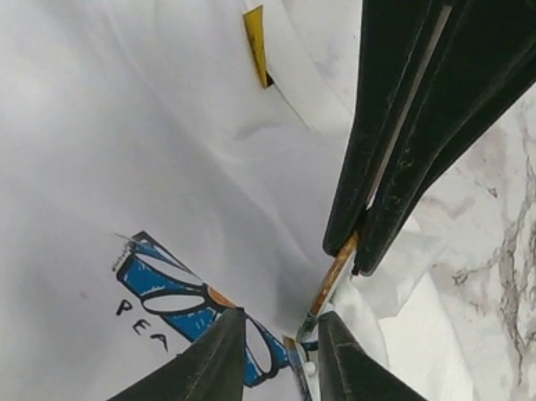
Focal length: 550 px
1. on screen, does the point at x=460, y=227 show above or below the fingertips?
above
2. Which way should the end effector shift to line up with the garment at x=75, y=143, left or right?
left
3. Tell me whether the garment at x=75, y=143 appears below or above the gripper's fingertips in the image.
above
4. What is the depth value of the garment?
0.247 m
